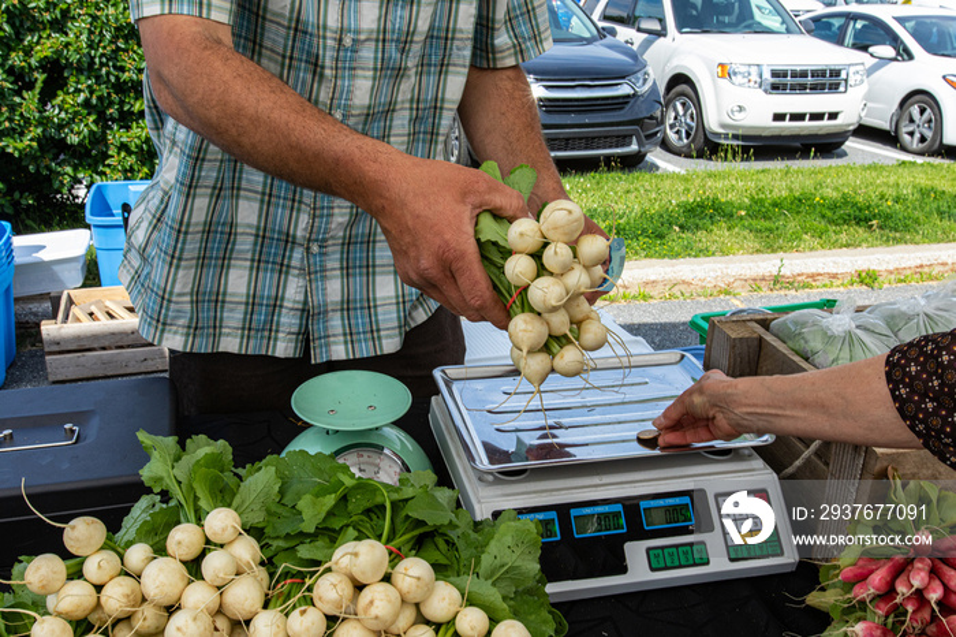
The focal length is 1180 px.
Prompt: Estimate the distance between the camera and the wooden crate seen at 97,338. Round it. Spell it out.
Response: Two hundred fifty-six centimetres.

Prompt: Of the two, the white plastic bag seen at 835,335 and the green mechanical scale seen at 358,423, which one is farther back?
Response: The white plastic bag.

